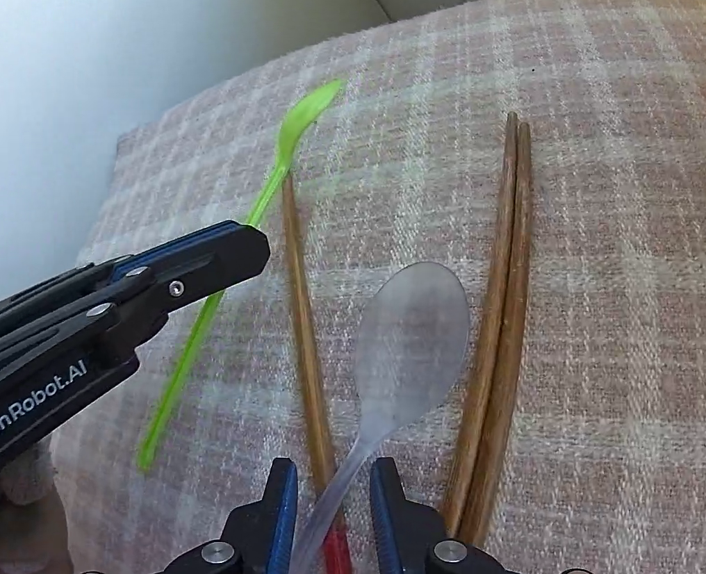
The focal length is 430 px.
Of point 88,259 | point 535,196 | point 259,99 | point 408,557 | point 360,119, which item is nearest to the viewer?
point 408,557

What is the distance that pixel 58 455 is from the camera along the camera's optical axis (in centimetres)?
22.1

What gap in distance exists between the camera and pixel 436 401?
12.1 cm

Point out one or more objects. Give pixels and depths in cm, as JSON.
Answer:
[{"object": "single chopstick", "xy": [304, 330], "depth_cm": 15.4}]

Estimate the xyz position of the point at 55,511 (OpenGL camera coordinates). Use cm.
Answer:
(-11.0, -7.7, -11.2)

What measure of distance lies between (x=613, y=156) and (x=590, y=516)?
4.50 inches

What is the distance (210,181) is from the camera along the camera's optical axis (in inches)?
9.54

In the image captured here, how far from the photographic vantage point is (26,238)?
0.34 m

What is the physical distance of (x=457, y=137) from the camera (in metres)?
0.16

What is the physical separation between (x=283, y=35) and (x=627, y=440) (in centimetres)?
48.6

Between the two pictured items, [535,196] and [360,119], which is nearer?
[535,196]

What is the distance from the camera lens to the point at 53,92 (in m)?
0.30

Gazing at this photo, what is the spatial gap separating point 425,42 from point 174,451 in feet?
0.78

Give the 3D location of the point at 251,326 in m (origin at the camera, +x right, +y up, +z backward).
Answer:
(-0.042, -0.016, -0.172)

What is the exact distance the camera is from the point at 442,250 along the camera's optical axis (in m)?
0.14

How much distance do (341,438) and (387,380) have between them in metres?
0.02

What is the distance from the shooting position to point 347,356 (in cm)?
14.3

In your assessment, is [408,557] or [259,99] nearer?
[408,557]
